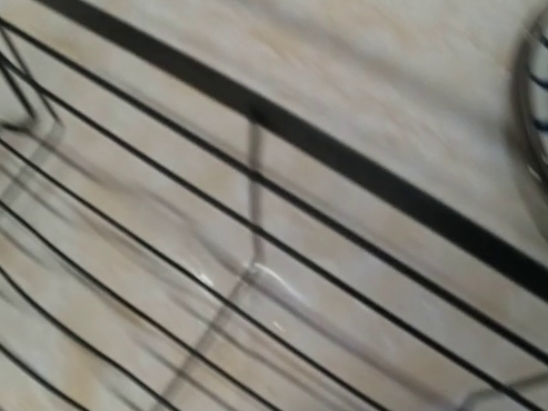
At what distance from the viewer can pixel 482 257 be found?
0.435ft

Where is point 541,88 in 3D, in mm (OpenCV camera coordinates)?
(143, -63, 283)

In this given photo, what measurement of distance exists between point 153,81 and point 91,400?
18.2cm

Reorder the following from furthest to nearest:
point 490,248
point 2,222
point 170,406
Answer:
point 2,222, point 170,406, point 490,248

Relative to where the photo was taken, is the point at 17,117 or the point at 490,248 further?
the point at 17,117

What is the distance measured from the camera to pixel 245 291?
282 millimetres

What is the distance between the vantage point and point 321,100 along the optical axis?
1.041 feet

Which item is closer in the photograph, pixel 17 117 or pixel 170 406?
pixel 170 406

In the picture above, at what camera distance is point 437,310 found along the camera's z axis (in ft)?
0.897

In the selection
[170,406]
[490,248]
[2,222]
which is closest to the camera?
[490,248]

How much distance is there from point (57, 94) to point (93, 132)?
3.9 centimetres

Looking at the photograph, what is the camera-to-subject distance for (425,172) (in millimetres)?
299

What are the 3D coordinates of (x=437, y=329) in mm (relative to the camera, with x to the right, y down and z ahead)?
(81, 61, 270)

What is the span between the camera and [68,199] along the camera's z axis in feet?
0.997

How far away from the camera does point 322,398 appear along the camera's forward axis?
0.262 meters

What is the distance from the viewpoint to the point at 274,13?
34.0cm

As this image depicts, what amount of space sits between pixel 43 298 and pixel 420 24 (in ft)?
0.882

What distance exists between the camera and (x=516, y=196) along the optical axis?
0.958 feet

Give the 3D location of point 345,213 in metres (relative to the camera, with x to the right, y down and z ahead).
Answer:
(0.037, 0.004, 0.293)

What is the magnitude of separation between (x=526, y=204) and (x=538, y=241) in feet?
0.069

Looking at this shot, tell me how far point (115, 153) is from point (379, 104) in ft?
0.497

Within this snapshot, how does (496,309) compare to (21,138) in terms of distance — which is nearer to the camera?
(496,309)

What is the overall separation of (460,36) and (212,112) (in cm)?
15.7
